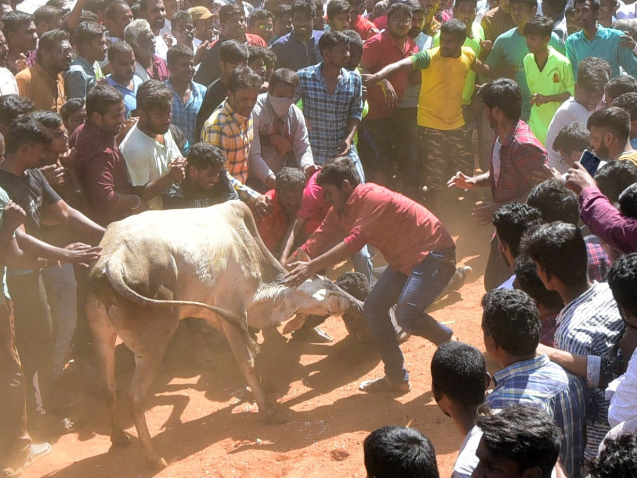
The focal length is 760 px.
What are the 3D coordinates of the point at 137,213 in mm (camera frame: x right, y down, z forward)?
(-1674, -233, 7035)

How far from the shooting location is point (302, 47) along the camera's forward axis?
10.1 m

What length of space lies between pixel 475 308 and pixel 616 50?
4209 millimetres

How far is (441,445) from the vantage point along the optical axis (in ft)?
19.8

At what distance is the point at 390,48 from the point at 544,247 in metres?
6.49

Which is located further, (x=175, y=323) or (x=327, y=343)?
(x=327, y=343)

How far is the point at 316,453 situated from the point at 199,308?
1526 mm

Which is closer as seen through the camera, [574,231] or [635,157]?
[574,231]

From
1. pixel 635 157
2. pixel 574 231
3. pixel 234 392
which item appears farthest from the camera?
pixel 234 392

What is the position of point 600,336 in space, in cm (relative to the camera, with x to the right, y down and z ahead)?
(145, 50, 390)

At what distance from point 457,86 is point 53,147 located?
5763mm

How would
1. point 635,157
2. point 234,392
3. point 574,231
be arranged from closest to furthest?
point 574,231
point 635,157
point 234,392

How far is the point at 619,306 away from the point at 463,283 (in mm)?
5806

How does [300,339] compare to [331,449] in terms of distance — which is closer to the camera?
[331,449]

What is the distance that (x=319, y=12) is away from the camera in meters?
11.6

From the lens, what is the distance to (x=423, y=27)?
11242 millimetres

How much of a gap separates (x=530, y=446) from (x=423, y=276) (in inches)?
150

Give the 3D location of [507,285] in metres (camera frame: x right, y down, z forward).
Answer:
(1.29, 0.32, 5.16)

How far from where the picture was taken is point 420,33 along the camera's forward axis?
35.5 ft

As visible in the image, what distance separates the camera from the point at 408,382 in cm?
698

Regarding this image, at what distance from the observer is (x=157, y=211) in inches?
255

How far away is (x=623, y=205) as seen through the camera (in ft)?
14.6

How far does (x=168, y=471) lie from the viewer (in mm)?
5875
